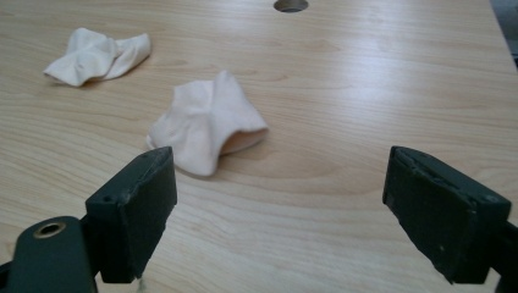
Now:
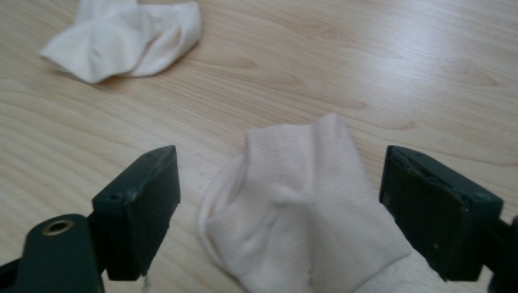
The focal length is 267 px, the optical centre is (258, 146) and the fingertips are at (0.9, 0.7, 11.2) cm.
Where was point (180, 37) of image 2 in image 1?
[134, 52]
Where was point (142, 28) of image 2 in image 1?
[110, 51]
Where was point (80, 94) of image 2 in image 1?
[70, 93]
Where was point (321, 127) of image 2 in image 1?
[217, 79]
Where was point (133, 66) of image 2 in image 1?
[105, 72]
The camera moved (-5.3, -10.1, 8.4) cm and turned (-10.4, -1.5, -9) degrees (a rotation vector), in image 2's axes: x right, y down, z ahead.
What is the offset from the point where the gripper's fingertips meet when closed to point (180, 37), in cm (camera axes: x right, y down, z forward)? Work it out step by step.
In image 1: (134, 52)
Lens distortion: small
Without the rotation = (134, 52) rotated by (10.4, 1.5, 9) degrees = (153, -25)
Shift in y = -25 − 37 = -62 px
Pixels from centre = -25 − 146 = -171 px
Depth = (focal length × move down − pixels from centre × move ahead) / shift = (267 × (-10.1) − (-171) × 8.4) / (-62) = (-2696.7 − (-1436.4)) / (-62) = -1260.3 / (-62) = 20.3 cm
Right of the camera = (x − centre x) × depth / focal length = (180 − 258) × 20.3 / 267 = -5.9 cm
Down from the camera = (y − centre y) × depth / focal length = (37 − 146) × 20.3 / 267 = -8.3 cm
From the fingertips = (right, down, depth) − fingertips = (-5.9, -8.3, 20.3) − (0.9, 0.7, 11.2) = (-6.8, -9.0, 9.1) cm
Between the fingers? no
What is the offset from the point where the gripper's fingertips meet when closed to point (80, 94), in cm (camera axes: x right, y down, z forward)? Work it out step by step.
In image 1: (70, 93)
Lens distortion: small
Without the rotation = (70, 93) rotated by (10.4, 1.5, 9) degrees = (83, 11)
Shift in y = 11 − 94 = -83 px
Pixels from centre = 11 − 146 = -135 px
Depth = (focal length × move down − pixels from centre × move ahead) / shift = (267 × (-10.1) − (-135) × 8.4) / (-83) = (-2696.7 − (-1134)) / (-83) = -1562.7 / (-83) = 18.8 cm
Right of the camera ≈ -12.7 cm
Down from the camera ≈ -3.7 cm
From the fingertips = (right, down, depth) − fingertips = (-12.7, -3.7, 18.8) − (0.9, 0.7, 11.2) = (-13.6, -4.4, 7.6) cm
Between the fingers? no
